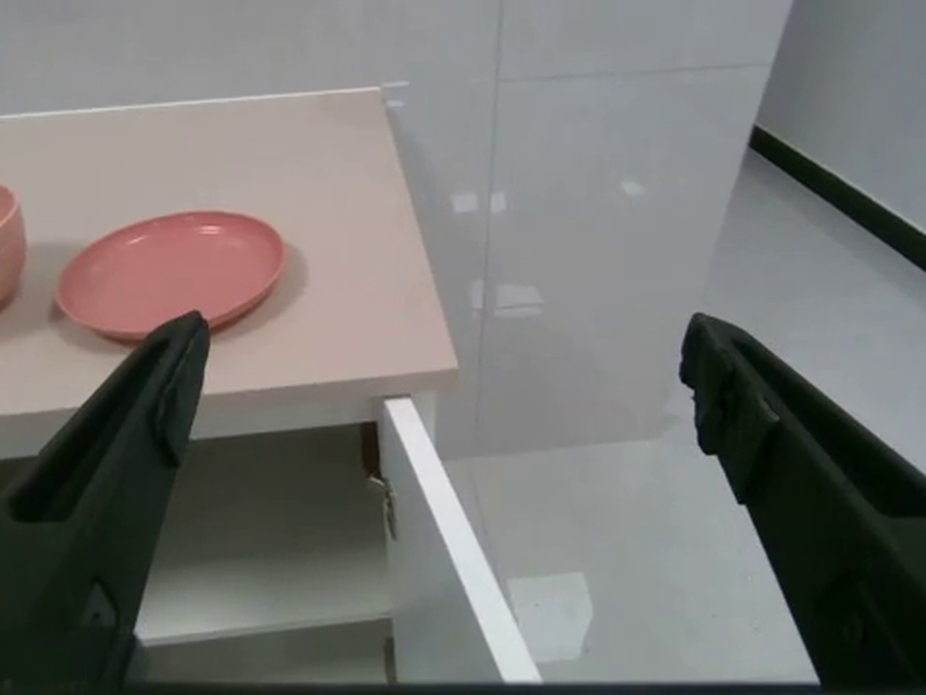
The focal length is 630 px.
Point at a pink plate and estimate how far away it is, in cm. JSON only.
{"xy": [184, 261], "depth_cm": 50.9}
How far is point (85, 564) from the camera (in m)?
0.073
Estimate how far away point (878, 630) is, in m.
0.071
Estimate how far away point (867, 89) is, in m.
1.676
